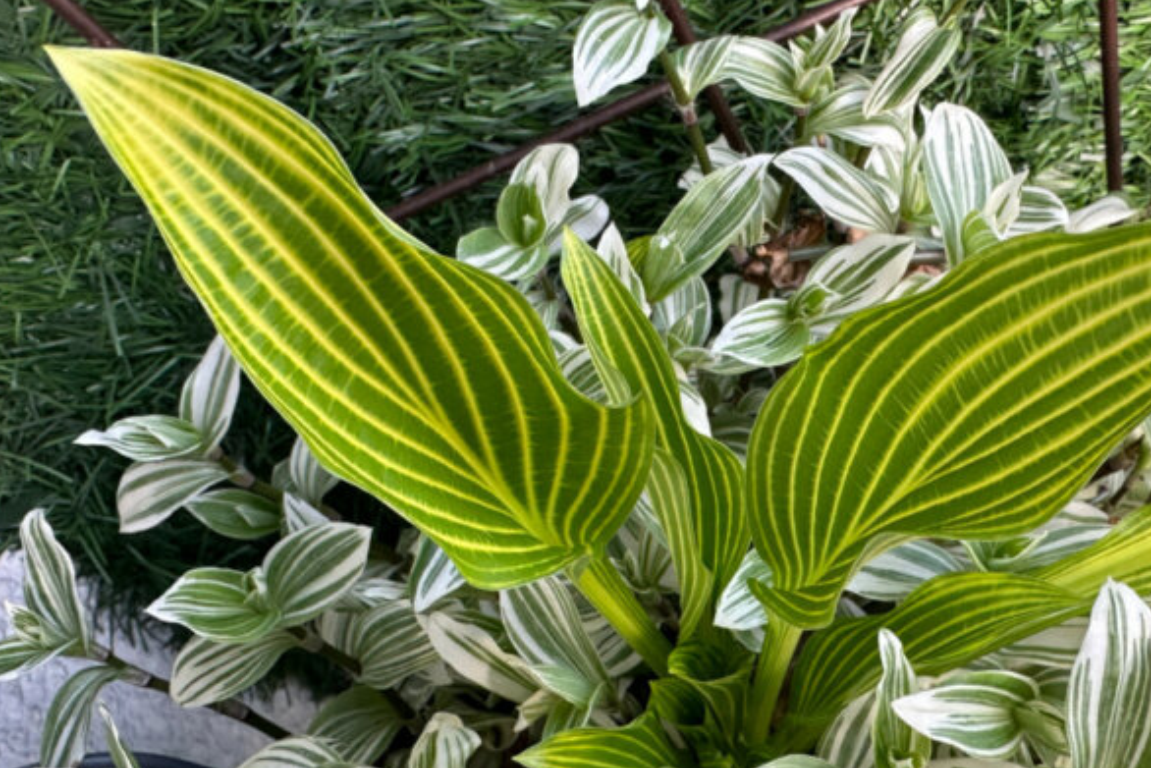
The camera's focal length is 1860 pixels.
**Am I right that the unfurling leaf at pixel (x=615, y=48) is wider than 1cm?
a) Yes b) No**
a

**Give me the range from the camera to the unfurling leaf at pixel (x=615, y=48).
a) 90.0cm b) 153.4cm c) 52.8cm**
c

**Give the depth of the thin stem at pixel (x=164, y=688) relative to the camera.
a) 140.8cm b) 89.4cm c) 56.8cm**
c

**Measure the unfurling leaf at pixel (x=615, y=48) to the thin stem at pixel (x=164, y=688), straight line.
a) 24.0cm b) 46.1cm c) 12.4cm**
a

